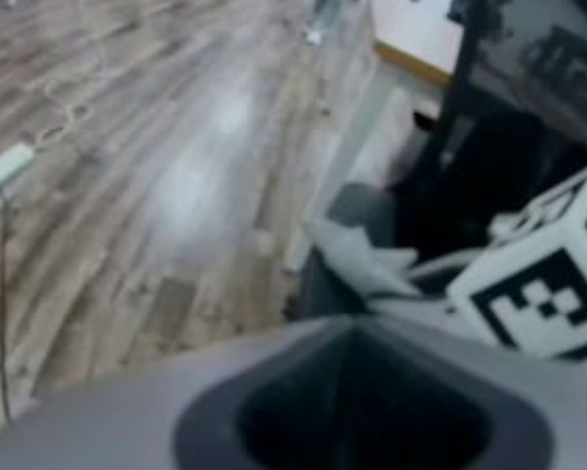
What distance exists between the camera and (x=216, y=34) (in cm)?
201.4

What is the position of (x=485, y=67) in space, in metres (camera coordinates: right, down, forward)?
(0.287, -0.245, 0.369)

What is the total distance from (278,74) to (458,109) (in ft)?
5.653

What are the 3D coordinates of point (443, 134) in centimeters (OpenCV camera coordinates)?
(23.5, -15.2, 43.5)

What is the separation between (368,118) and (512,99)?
0.875 ft

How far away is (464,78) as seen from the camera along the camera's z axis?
0.384m

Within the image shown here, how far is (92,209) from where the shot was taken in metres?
0.965

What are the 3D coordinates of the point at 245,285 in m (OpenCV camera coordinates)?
(-0.143, 0.150, 0.961)

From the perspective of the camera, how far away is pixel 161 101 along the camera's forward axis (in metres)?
1.383

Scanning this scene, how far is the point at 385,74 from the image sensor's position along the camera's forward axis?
1.585ft

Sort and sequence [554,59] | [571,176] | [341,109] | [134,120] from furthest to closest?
[341,109], [134,120], [571,176], [554,59]

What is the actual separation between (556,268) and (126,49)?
7.059 feet

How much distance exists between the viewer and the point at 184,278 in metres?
0.927

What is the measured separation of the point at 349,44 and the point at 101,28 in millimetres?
2162

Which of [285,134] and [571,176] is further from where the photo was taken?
[285,134]

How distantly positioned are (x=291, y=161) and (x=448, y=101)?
3.241 feet

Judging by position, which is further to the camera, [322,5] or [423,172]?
[322,5]

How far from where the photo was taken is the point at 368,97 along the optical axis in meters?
0.526

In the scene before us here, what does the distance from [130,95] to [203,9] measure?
1602 mm

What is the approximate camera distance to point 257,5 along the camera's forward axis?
2744mm

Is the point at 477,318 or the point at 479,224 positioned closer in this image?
the point at 477,318

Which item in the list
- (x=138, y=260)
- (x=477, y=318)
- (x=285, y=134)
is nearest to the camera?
(x=477, y=318)

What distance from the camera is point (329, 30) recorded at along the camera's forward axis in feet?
8.340
